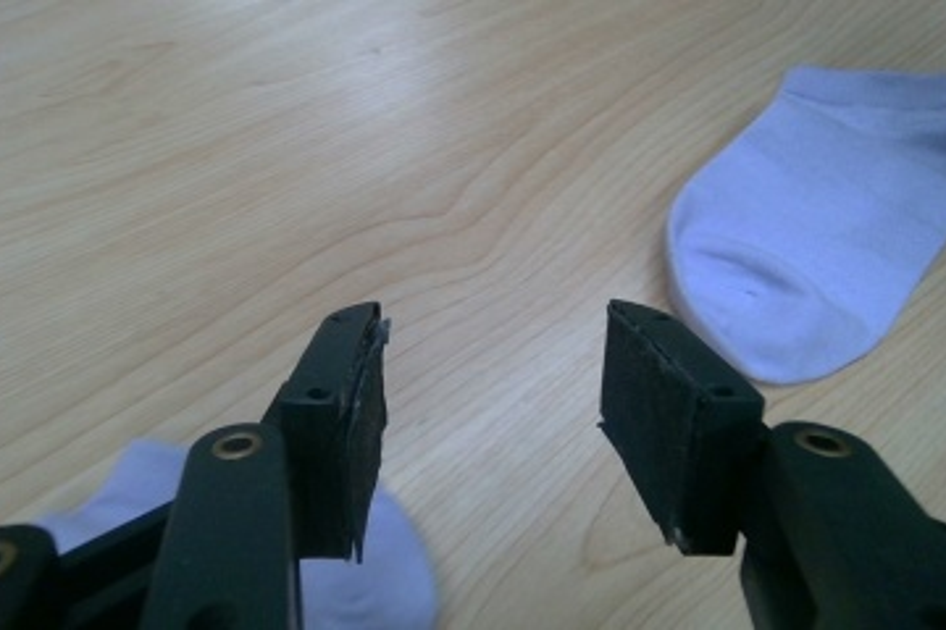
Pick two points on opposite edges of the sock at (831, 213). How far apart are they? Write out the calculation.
Actual size ≈ 8.4 cm
Endpoints: (741, 132), (913, 287)
Size in pixels = √((913 - 741)² + (287 - 132)²) = 232 px
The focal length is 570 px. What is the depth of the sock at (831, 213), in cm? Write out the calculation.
Depth = focal length × actual size / size in pixels = 570 × 8.4 / 232 = 20.6 cm
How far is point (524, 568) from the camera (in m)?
0.15
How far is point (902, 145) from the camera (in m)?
0.23
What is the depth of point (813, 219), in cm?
21.2
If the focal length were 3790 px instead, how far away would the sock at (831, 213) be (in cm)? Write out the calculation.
Depth = focal length × actual size / size in pixels = 3790 × 8.4 / 232 = 137.2 cm
